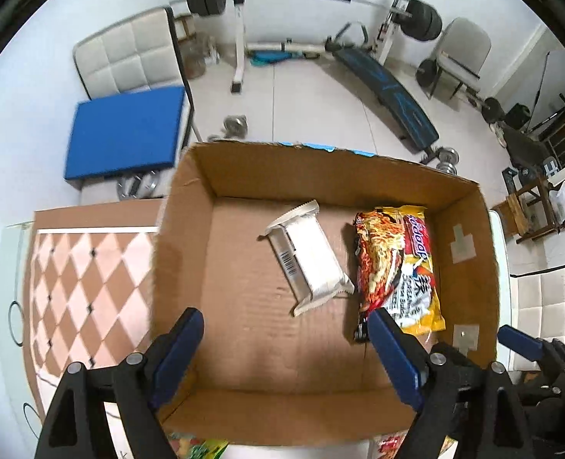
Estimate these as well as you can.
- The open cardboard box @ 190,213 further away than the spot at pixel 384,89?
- No
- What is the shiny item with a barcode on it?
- It is a silver-white packet.
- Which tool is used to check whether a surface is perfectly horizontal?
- A spirit level
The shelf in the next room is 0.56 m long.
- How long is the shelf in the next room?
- The shelf in the next room is 0.56 m long.
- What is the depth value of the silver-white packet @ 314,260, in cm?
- 24.7 cm
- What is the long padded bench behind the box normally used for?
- Lifting weights
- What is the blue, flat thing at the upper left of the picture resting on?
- A chair
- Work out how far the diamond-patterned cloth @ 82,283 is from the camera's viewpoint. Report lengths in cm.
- 25.6 cm
